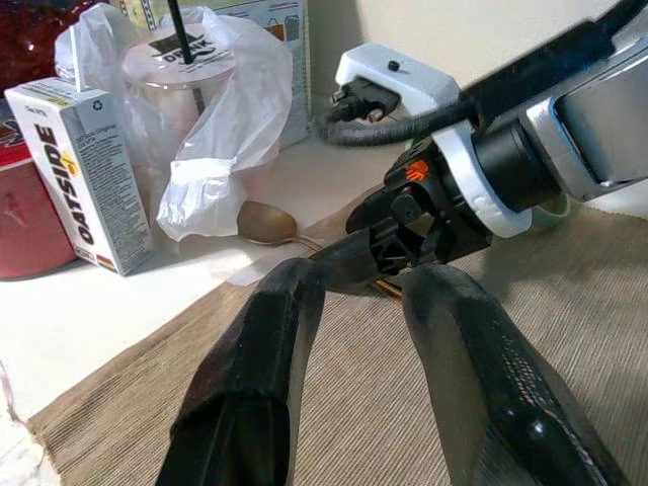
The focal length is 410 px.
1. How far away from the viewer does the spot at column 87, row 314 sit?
About 248 millimeters.
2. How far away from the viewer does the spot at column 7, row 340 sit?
About 234 millimeters.
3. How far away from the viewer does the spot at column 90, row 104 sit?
About 216 millimeters.
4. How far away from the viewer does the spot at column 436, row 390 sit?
About 87 millimeters.
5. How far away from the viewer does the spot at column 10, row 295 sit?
About 270 millimeters.
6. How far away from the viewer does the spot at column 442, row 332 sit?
About 78 millimeters.
